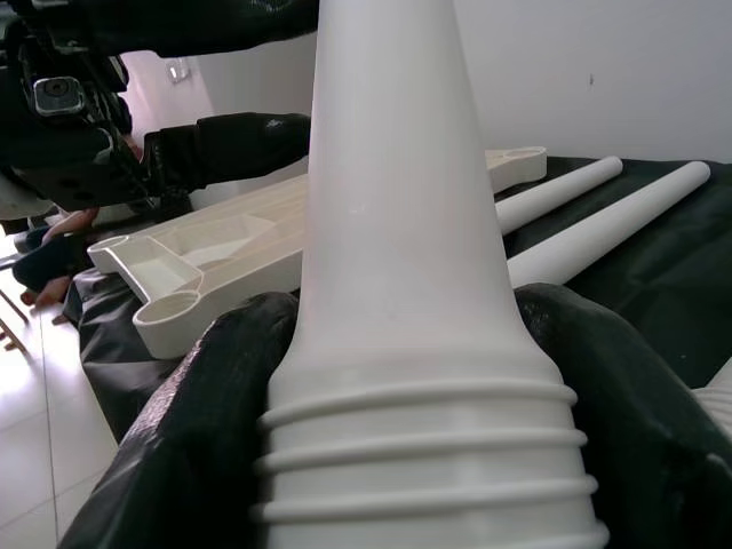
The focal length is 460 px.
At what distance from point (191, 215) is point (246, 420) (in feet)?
2.21

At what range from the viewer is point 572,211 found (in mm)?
464

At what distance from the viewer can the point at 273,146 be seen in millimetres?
193

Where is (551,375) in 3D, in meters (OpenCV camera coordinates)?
(0.025, 0.015, 0.063)

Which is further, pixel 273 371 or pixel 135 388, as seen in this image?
pixel 135 388

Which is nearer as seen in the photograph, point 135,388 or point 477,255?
point 477,255

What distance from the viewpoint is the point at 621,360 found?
62mm

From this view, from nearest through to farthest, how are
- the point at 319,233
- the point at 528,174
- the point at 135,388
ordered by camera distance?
the point at 319,233, the point at 135,388, the point at 528,174

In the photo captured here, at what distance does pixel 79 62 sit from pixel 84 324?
45.3cm

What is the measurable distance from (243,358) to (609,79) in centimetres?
63.0

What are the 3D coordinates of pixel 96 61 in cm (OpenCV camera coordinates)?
(-8.6, -6.5, 14.6)

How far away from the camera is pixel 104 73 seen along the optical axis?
15.1 centimetres

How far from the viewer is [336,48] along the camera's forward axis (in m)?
0.09

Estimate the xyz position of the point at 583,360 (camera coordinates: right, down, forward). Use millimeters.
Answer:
(31, 13, 65)

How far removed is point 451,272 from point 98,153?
137 millimetres

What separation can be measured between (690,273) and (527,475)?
32.9cm

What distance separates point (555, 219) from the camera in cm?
45.4

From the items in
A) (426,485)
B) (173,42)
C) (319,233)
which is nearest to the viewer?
(426,485)

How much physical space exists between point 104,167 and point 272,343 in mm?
122

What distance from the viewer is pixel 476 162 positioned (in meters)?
0.08

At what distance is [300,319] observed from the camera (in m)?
0.07

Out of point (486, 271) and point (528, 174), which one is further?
point (528, 174)

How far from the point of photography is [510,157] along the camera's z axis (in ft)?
1.93
